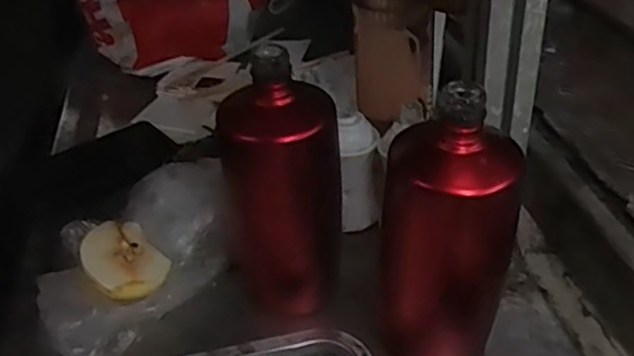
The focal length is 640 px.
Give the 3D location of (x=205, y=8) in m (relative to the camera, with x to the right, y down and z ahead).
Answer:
(-0.151, -0.229, 0.873)

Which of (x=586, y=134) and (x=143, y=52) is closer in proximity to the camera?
(x=586, y=134)

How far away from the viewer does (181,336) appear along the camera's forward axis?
0.51m

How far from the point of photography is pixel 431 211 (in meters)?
0.38

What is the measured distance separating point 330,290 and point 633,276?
0.23m

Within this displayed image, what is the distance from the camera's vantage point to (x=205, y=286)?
1.716ft

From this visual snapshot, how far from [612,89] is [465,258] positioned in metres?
0.45

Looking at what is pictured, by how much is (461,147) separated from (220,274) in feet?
0.84

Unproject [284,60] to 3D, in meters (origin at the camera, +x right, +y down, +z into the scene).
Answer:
(-0.021, -0.075, 0.411)

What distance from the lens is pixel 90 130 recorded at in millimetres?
795

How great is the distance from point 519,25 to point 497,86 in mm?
43

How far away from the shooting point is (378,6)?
57.0 centimetres

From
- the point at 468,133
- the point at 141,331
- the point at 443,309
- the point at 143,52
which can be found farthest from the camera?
the point at 143,52

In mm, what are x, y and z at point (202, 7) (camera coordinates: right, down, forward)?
(-153, -229, 865)

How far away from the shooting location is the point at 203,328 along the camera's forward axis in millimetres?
521

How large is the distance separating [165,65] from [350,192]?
39.3cm

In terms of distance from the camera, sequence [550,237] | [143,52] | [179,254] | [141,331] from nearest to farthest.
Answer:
[141,331] < [179,254] < [550,237] < [143,52]

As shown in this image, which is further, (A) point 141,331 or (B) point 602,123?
(B) point 602,123

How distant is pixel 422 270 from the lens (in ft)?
1.34

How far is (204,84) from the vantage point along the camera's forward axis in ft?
2.75

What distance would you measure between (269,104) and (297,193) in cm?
6.6

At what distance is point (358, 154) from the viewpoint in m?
0.55
